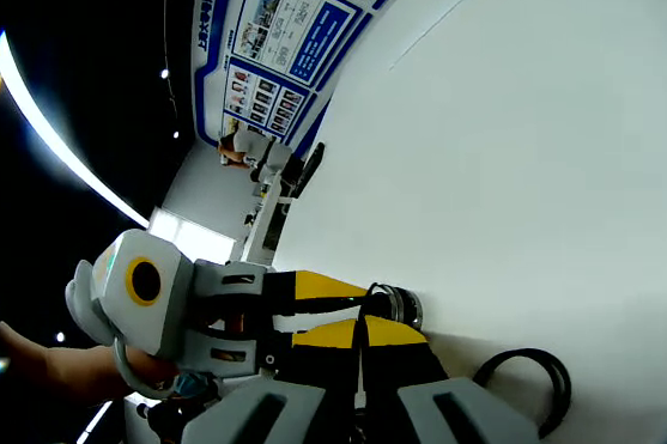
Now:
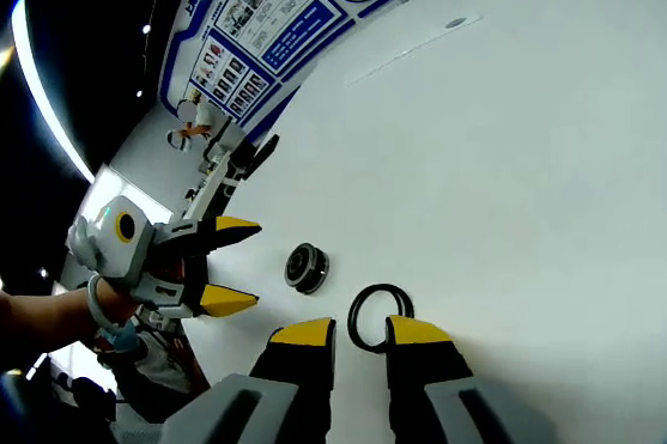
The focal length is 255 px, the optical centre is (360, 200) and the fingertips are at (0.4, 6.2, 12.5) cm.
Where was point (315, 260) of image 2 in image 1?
[402, 306]
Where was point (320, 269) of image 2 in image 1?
[412, 317]
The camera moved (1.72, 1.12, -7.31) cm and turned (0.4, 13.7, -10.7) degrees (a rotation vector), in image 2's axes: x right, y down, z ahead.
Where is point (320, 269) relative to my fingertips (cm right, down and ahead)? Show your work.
In image 1: (412, 317)
Lens distortion: too large to triangulate
Estimated depth ≈ 20.4 cm
Right of the camera ≈ -3.3 cm
Down from the camera ≈ 5.8 cm
From the fingertips = (right, down, depth) - fingertips = (-3.3, 5.8, 20.4) - (0.4, 6.2, 12.5) = (-3.7, -0.4, 7.9) cm
Would the fingertips close on that exact spot? no
